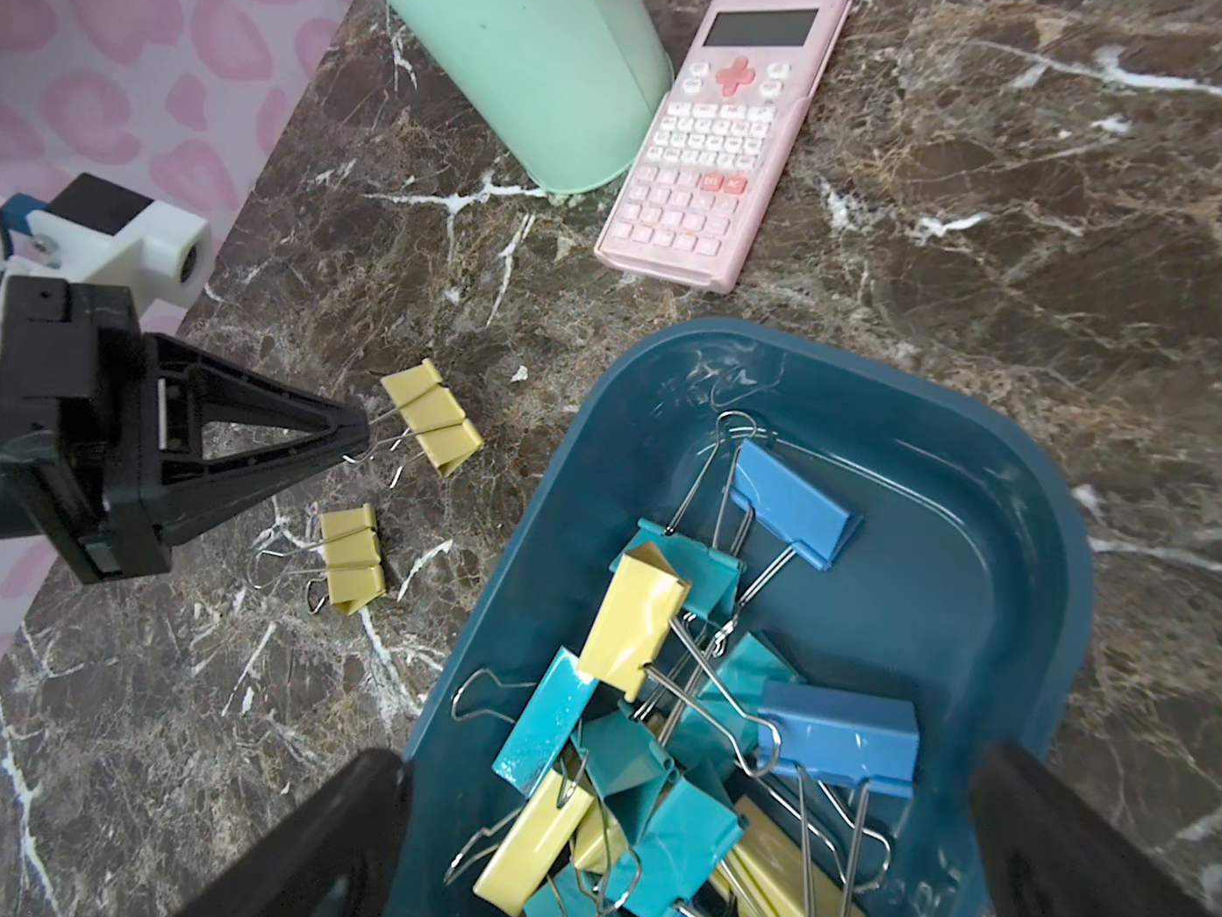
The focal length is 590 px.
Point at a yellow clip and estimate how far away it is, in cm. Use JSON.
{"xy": [648, 592], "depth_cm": 21.7}
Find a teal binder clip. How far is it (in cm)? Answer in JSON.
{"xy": [560, 698], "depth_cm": 23.1}
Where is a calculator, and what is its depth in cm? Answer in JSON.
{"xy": [696, 194], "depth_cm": 29.3}
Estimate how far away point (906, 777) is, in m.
0.192
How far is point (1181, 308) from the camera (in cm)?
21.1
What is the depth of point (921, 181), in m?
0.265
